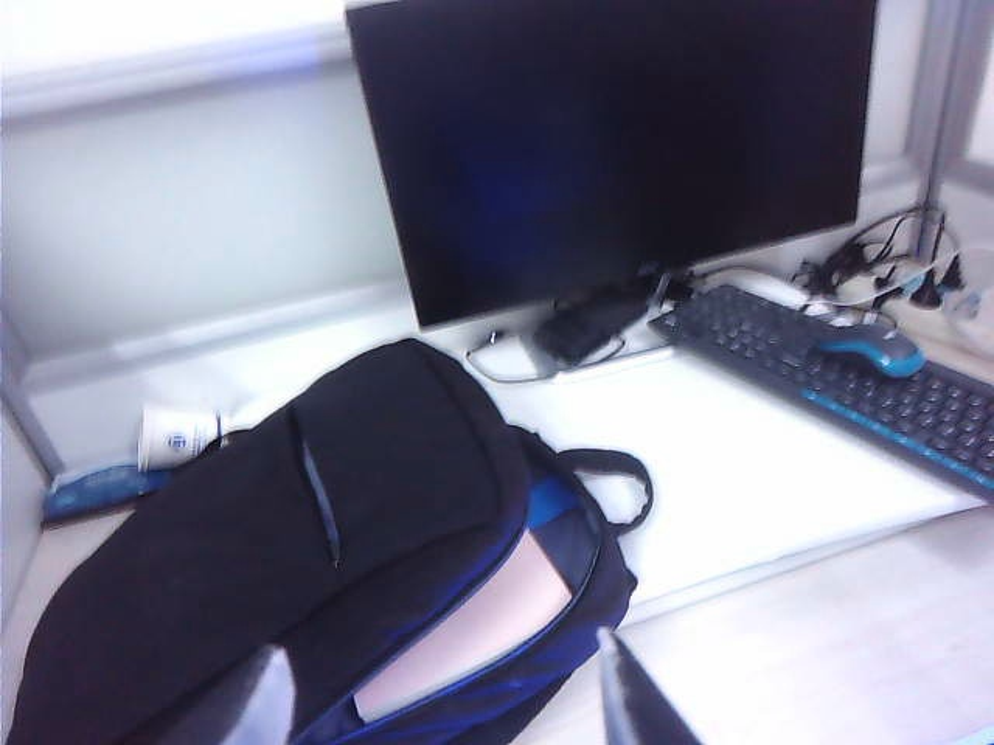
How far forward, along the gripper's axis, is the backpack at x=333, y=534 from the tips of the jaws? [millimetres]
Around 304 mm to go.

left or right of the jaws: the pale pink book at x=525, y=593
Right!

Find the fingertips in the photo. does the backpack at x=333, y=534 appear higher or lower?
The backpack at x=333, y=534 is higher in the photo.

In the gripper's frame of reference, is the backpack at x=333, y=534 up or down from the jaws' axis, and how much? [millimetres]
In the tool frame, the vertical correction needed to align with the backpack at x=333, y=534 is 251 mm down.

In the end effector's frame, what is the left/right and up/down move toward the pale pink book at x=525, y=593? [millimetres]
The gripper should go 18 mm right and 306 mm down.

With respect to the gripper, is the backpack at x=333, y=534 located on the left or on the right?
Left!

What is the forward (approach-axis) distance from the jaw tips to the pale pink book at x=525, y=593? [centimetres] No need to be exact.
Around 30 cm to go.

